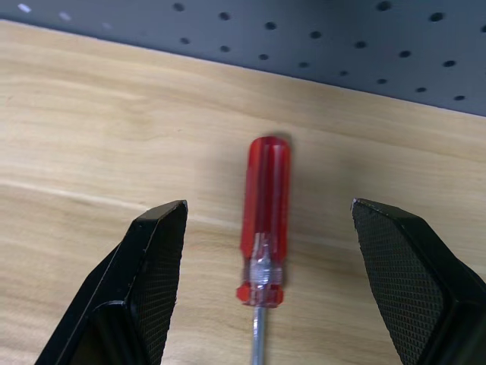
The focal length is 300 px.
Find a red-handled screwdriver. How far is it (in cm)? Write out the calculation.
Location: (263, 221)
Endpoints: (241, 248), (286, 252)
Apparent size = sqrt((286 - 241)^2 + (252 - 248)^2) = 45 px
True size ≈ 2.3 cm
Distance from the camera = focal length * true size / apparent size = 300 * 2.3 / 45 = 15.3 cm
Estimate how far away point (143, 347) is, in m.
0.06
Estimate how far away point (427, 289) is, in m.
0.06
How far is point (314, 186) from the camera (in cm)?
17.8
